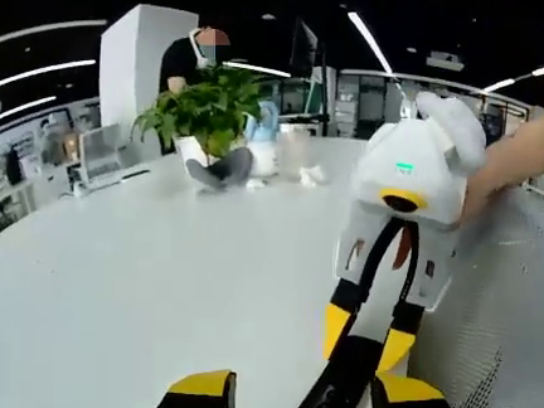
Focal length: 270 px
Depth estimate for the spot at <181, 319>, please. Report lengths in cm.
Close to 25.3 cm.
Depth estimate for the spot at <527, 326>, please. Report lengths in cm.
Close to 11.6 cm.
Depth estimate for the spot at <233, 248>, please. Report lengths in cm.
Close to 38.4 cm.
